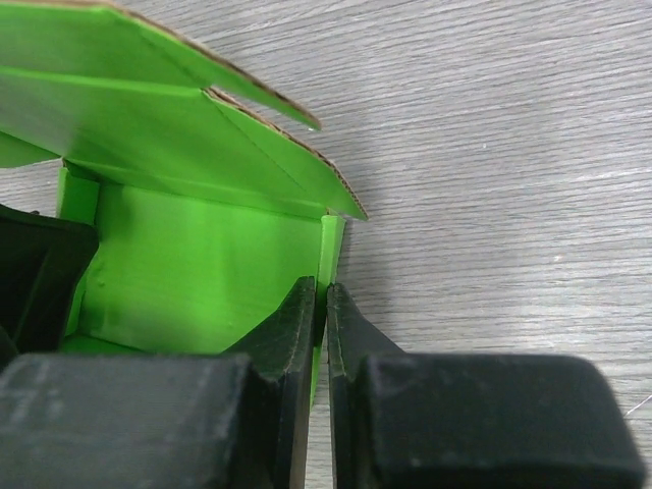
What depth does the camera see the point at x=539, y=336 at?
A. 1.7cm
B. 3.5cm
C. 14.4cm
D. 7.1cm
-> C
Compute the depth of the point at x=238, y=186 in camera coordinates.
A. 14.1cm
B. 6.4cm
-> A
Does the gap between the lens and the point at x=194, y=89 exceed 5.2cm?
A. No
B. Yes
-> B
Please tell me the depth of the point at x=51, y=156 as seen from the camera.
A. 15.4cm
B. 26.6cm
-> A
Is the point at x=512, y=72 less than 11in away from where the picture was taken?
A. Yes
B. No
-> A
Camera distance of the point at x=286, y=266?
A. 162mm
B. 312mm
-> A
